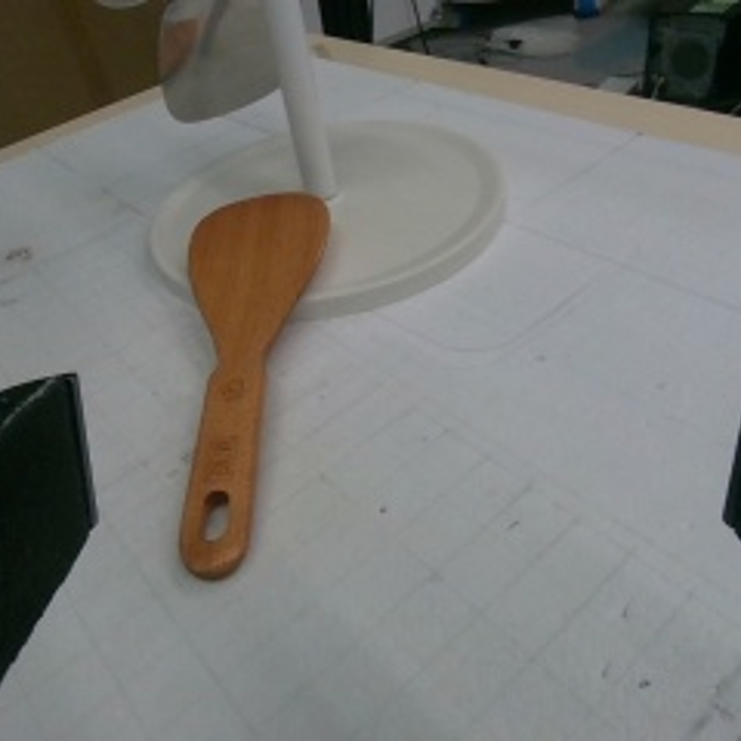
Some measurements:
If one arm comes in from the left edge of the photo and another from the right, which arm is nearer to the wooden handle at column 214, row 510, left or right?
left
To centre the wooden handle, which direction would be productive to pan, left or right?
left
